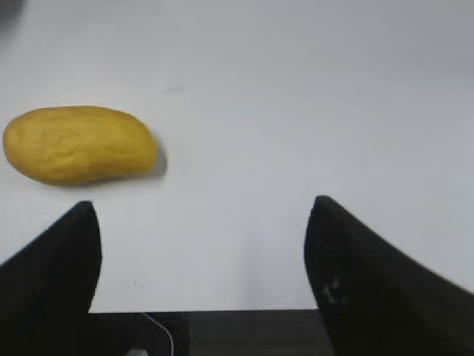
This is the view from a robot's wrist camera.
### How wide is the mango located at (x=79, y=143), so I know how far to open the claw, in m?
0.07 m wide.

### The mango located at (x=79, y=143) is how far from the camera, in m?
Close to 0.32 m.

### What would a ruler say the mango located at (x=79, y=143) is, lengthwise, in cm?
12 cm.

